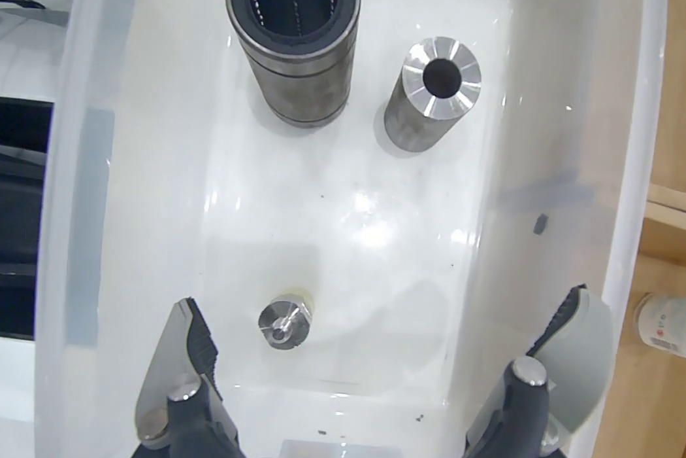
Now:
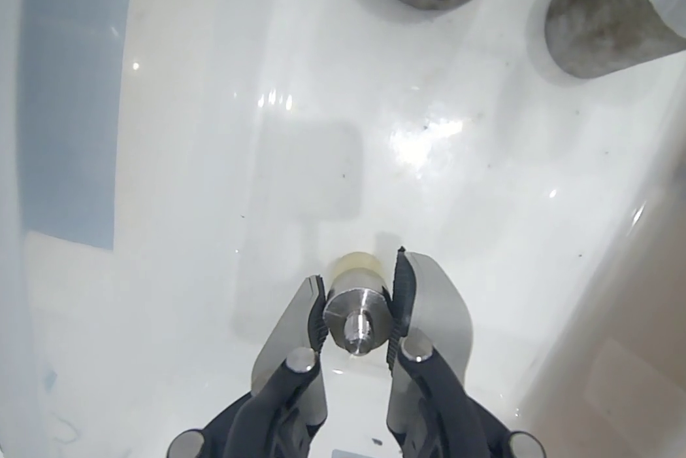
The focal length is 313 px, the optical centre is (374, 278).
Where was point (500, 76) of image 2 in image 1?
[364, 159]
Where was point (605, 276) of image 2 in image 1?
[476, 276]
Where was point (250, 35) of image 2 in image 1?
[198, 155]
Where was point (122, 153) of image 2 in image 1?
[108, 241]
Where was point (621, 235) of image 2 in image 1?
[477, 246]
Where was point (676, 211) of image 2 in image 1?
[501, 221]
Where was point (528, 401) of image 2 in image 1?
[452, 389]
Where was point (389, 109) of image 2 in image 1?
[296, 188]
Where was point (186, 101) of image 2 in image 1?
[156, 201]
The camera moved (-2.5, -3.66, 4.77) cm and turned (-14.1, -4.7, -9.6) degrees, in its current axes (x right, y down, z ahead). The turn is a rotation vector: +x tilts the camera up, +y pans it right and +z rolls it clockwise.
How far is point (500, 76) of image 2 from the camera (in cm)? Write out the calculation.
In image 1: (364, 159)
Lens distortion: small
With the camera's turn undone = (364, 159) rotated by (14.1, 4.7, 9.6) degrees = (420, 62)
Parallax in x = 420 - 500 = -80 px
Pixels from centre = 420 - 374 = 46 px
Depth = (focal length * move right - pixels from centre * move ahead) / parallax = (313 * (-2.5) - 46 * 4.77) / (-80) = (-782.5 - 219.42) / (-80) = -1001.92 / (-80) = 12.5 cm
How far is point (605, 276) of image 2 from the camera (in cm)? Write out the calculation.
In image 1: (476, 276)
Lens distortion: too large to triangulate
Depth by eye ~ 14.7 cm
